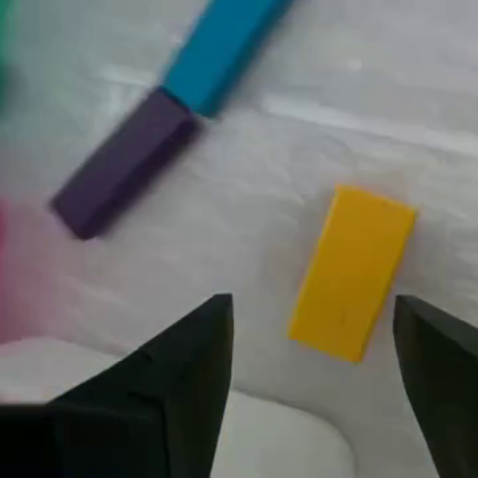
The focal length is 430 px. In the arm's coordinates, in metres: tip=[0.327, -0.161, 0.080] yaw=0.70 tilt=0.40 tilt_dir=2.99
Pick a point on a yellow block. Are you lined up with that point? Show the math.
Yellow block: pixel (352, 271)
Where the gripper would land: (342, 280)
Gap right in the picture ≈ 0.004 m
Gap up in the picture ≈ 0.003 m
Picture right, in the arm's axes = (cos(yaw), sin(yaw)) = (cos(0.70), sin(0.70)) = (0.765, 0.644)
Picture up, in the arm's axes = (-sin(yaw), cos(yaw)) = (-0.644, 0.765)
Move = gap right × picture right + gap up × picture up = 0.004 × (0.765, 0.644) + 0.003 × (-0.644, 0.765) = (0.001, 0.005) m
New position = tip + move = (0.327, -0.161) + (0.001, 0.005) = (0.328, -0.156) m
Length of the move = √(0.001² + 0.005²) = 0.005 m
Lined up (within 0.02 m)? 0.005 < 0.02, so yes
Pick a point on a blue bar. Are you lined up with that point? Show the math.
Blue bar: pixel (225, 55)
Where the gripper would land: (342, 280)
Gap right in the picture ≈ -0.050 m
Gap up in the picture ≈ 0.089 m
Picture right, in the arm's axes = (cos(yaw), sin(yaw)) = (cos(0.70), sin(0.70)) = (0.765, 0.644)
Picture up, in the arm's axes = (-sin(yaw), cos(yaw)) = (-0.644, 0.765)
Move = gap right × picture right + gap up × picture up = -0.050 × (0.765, 0.644) + 0.089 × (-0.644, 0.765) = (-0.096, 0.036) m
New position = tip + move = (0.327, -0.161) + (-0.096, 0.036) = (0.231, -0.125) m
Length of the move = √((-0.096)² + 0.036²) = 0.103 m
Lined up (within 0.02 m)? 0.103 ≥ 0.02, so no
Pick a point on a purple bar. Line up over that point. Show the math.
Purple bar: pixel (124, 163)
Where the gripper would land: (342, 280)
Gap right in the picture ≈ -0.098 m
Gap up in the picture ≈ 0.046 m
Picture right, in the arm's axes = (cos(yaw), sin(yaw)) = (cos(0.70), sin(0.70)) = (0.765, 0.644)
Picture up, in the arm's axes = (-sin(yaw), cos(yaw)) = (-0.644, 0.765)
Move = gap right × picture right + gap up × picture up = -0.098 × (0.765, 0.644) + 0.046 × (-0.644, 0.765) = (-0.105, -0.028) m
New position = tip + move = (0.327, -0.161) + (-0.105, -0.028) = (0.222, -0.189) m
Length of the move = √((-0.105)² + (-0.028)²) = 0.109 m
Already lined up (within 0.02 m)? 0.109 ≥ 0.02, so no
